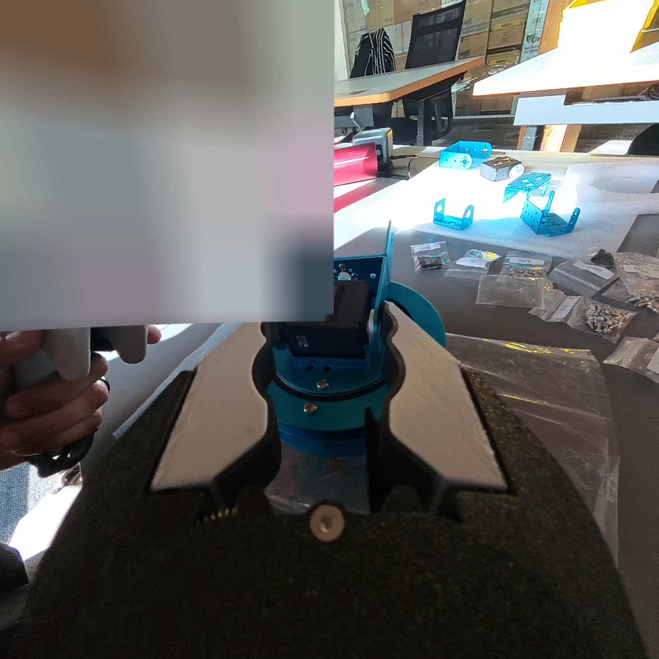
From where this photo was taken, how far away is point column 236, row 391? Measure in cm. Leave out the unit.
8.4
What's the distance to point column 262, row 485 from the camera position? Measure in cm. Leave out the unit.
7.4
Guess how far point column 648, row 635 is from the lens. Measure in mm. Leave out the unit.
115
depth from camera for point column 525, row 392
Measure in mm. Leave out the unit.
202
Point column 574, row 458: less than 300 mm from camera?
Yes.
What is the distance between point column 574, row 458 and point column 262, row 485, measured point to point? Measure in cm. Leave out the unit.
18.7
